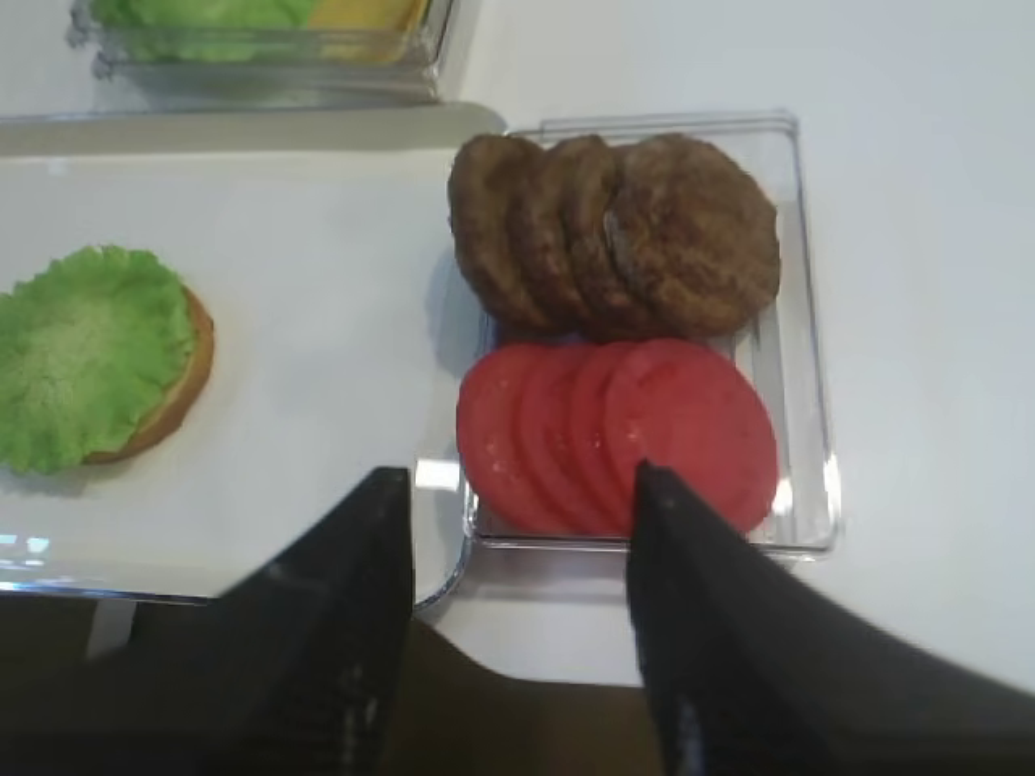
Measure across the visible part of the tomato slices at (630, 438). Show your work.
Physical span ≈ 12.8 cm
Opposite edges: (458, 445), (773, 434)
Span in pixels = sqrt((773 - 458)^2 + (445 - 434)^2) = 315 px
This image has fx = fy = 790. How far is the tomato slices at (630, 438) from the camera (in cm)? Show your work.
Depth = focal length * physical span / span in pixels = 790 * 12.8 / 315 = 32.1 cm
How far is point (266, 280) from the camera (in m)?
0.40
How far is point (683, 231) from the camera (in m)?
0.33
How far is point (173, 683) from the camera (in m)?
0.06
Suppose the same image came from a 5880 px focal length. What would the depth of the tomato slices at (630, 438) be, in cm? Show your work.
Depth = focal length * physical span / span in pixels = 5880 * 12.8 / 315 = 238.9 cm
